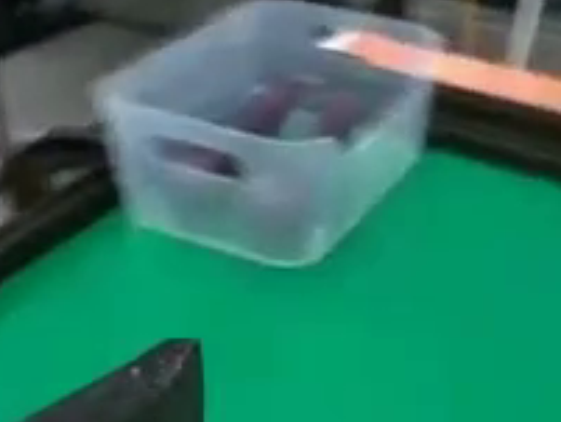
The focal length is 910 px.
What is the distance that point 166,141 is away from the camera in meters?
0.48

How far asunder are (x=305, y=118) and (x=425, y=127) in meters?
0.08

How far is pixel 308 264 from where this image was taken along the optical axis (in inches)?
19.41

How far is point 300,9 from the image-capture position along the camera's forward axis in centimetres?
62.8

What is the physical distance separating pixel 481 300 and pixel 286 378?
118mm

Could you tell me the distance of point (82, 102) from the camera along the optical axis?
259.1cm

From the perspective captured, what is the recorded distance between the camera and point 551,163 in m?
0.58

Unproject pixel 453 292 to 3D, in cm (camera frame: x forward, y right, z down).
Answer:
(47.3, 9.3, 4.3)

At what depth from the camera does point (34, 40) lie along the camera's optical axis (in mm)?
2980

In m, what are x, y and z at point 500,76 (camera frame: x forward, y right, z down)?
(0.696, 0.174, -0.105)

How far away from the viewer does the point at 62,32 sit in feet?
10.04

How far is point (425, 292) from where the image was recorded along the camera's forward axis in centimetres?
47.3

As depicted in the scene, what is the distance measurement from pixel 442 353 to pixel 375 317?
41mm

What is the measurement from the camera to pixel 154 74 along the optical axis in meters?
0.54

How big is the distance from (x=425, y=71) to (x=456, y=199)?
0.289ft

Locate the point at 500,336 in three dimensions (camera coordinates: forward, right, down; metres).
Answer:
(0.440, 0.110, 0.062)
